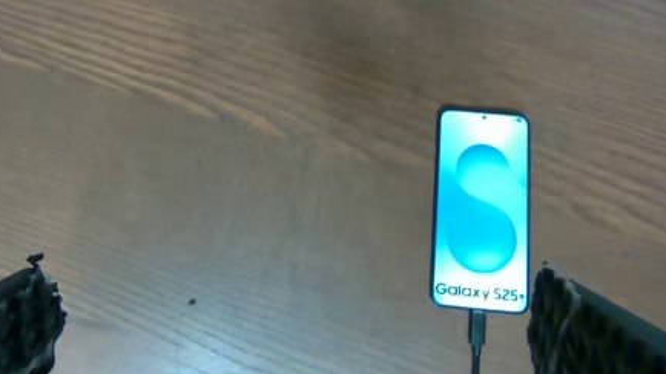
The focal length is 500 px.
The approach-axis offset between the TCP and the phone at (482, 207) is 25.8 centimetres.
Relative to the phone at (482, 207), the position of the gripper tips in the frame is lower.
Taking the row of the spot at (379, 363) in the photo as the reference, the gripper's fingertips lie above it.
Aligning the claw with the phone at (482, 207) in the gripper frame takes 14.6 centimetres right and 15.9 centimetres down.
